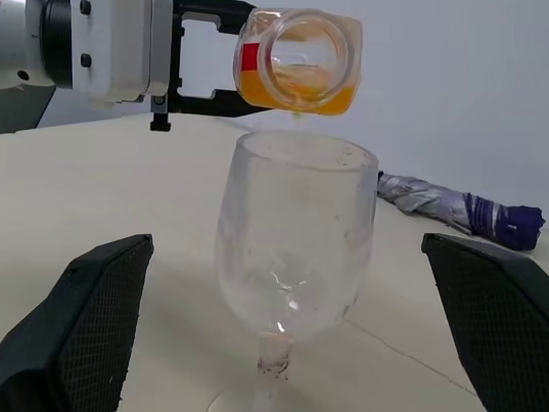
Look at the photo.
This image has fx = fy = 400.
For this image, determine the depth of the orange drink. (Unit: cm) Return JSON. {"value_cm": 17.6}
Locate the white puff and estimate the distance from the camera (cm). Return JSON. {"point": null, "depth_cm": null}
